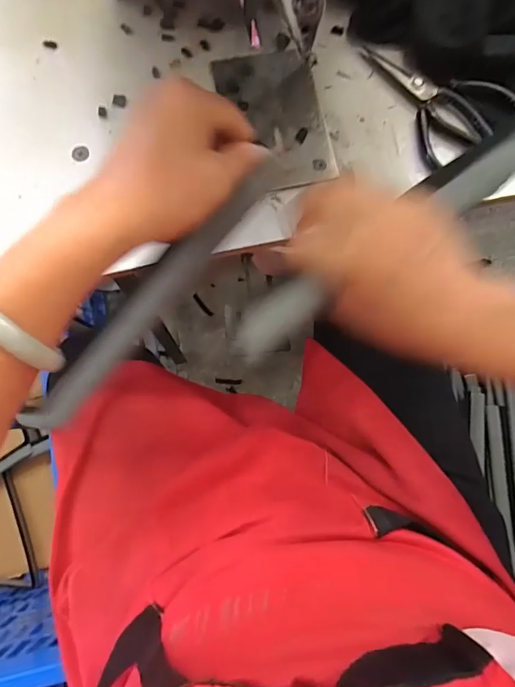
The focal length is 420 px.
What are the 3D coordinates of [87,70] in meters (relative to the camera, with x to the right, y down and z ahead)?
(-0.161, -0.258, 0.394)

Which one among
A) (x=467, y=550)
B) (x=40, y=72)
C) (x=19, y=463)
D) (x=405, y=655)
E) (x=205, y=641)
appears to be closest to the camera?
(x=405, y=655)

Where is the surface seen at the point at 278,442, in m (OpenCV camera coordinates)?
(0.022, 0.106, 0.446)

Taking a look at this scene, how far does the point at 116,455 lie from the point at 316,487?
0.21 metres

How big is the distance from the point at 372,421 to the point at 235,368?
2.049 ft

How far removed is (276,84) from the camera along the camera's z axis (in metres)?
0.39

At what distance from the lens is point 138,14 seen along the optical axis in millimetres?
404

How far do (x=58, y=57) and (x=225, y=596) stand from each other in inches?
19.62

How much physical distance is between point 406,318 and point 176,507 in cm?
29.7

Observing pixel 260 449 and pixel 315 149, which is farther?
pixel 260 449

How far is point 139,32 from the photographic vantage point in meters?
0.40

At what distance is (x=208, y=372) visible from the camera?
1.03 meters

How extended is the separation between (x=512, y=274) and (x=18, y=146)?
1109 millimetres

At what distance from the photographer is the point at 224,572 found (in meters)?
0.33

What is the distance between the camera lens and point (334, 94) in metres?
0.39

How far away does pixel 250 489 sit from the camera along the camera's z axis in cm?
41.5

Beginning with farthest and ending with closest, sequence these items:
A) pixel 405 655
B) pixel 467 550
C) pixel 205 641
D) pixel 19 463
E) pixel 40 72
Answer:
1. pixel 19 463
2. pixel 40 72
3. pixel 467 550
4. pixel 205 641
5. pixel 405 655

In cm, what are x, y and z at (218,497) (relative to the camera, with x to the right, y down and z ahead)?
(-3.9, 15.3, 41.3)

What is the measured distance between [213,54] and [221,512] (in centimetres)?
43.9

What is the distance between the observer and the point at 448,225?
253mm

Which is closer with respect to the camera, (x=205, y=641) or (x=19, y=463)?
(x=205, y=641)

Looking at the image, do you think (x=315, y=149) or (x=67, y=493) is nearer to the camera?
(x=315, y=149)

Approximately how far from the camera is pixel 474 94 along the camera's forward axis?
39.8 cm
